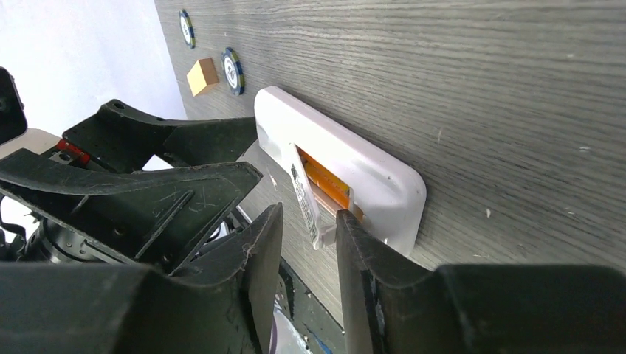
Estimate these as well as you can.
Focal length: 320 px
<question>How far is the thin labelled cover at (x=304, y=199) from where the picture was taken, in centimetres?</question>
<answer>About 15.7 centimeters from the camera.</answer>
<question>State the lateral offset of the thin labelled cover at (x=304, y=199) with respect to the gripper tips. I need it in centimetres.</question>
<answer>About 0.2 centimeters to the left, I think.</answer>
